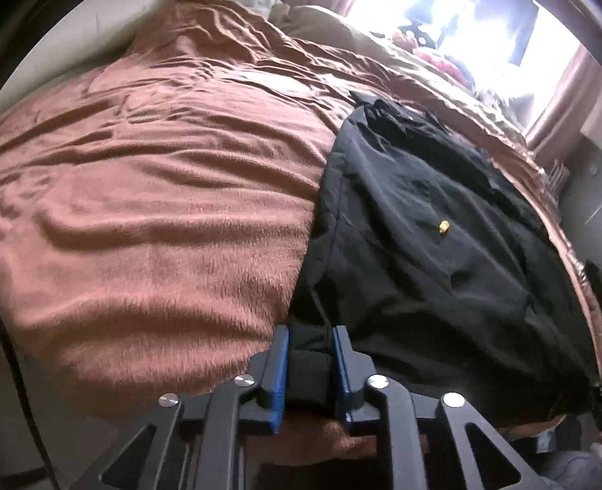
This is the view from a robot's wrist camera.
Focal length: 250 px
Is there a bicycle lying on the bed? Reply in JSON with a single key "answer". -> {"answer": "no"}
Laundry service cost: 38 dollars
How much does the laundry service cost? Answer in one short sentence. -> The laundry service costs 38 dollars.
distance from camera to the brown fleece blanket seen at (x=152, y=197)? -> About 13.8cm.
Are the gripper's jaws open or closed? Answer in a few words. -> Partly open
If I'm looking through this camera, how far away is the large black jacket seen at (x=437, y=230)? -> About 19.0cm.
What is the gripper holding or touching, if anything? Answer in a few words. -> The edge of a black cloth item
